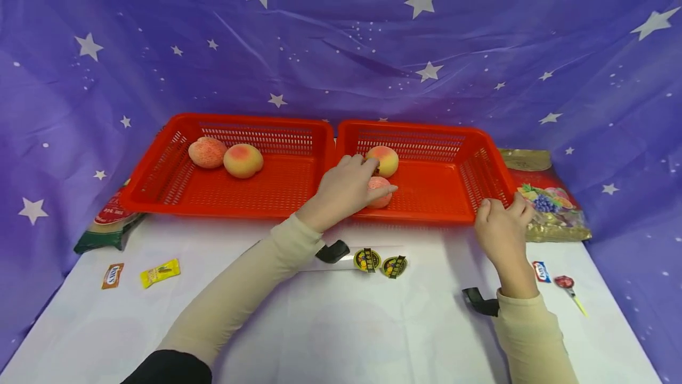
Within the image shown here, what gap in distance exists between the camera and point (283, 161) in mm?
598

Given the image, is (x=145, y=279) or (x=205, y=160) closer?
(x=145, y=279)

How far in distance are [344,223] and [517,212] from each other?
1.011 ft

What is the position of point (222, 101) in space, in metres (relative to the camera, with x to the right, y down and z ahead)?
(-0.272, -0.232, 0.564)

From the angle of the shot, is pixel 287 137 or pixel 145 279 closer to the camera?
pixel 145 279

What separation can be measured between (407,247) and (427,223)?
0.272 ft

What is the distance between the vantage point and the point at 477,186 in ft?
1.813

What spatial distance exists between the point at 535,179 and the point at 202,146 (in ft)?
2.462

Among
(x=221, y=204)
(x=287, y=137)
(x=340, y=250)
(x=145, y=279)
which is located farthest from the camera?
(x=287, y=137)

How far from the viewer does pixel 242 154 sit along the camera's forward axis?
1.677ft

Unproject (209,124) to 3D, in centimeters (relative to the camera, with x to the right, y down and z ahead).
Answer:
(-29.0, -16.8, 54.0)

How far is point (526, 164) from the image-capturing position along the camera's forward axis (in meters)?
0.589

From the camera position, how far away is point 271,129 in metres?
0.560

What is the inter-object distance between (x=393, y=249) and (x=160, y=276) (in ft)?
1.395

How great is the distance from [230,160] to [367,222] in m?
0.324

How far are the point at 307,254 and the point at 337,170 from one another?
0.138 metres

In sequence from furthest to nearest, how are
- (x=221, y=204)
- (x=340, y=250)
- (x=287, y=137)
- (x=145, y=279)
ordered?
(x=287, y=137)
(x=221, y=204)
(x=145, y=279)
(x=340, y=250)

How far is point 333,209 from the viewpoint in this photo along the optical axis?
0.313m

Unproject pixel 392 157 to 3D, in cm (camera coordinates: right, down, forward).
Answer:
(11.7, -8.6, 54.2)

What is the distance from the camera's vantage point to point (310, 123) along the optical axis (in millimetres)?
542

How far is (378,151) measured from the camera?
554 mm

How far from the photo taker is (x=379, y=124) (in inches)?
22.54

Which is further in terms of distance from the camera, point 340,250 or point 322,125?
point 322,125
